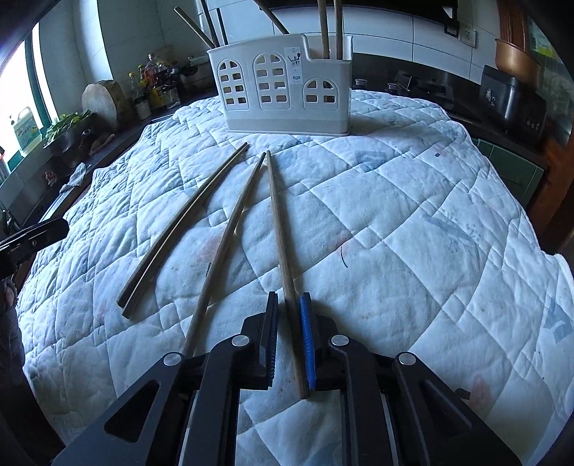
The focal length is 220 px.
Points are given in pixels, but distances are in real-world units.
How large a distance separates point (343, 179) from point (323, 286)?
0.114 metres

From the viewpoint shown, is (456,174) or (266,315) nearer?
(266,315)

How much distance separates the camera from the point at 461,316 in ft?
0.343

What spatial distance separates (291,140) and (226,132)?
0.122 meters

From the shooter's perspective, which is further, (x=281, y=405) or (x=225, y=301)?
(x=225, y=301)

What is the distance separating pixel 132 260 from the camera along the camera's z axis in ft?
0.532

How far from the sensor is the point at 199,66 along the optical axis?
2.312ft

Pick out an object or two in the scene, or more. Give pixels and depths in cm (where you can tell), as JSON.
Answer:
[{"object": "dark appliance", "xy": [509, 104]}, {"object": "stove", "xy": [423, 86], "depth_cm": 52.5}]

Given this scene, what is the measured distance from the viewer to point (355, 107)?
34.3 cm

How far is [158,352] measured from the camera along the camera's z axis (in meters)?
0.111

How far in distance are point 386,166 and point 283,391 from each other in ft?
0.734

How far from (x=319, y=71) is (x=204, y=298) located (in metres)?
0.263

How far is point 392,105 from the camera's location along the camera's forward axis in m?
0.354

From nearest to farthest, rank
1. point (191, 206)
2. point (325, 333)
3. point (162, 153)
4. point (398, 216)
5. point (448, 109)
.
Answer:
point (325, 333), point (398, 216), point (191, 206), point (162, 153), point (448, 109)

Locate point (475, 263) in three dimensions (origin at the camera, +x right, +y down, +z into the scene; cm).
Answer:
(14.7, 1.5, 12.5)

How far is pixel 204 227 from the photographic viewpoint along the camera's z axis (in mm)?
177

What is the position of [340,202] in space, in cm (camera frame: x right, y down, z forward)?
(4.5, -3.5, 17.9)

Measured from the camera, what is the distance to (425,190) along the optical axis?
0.181 metres
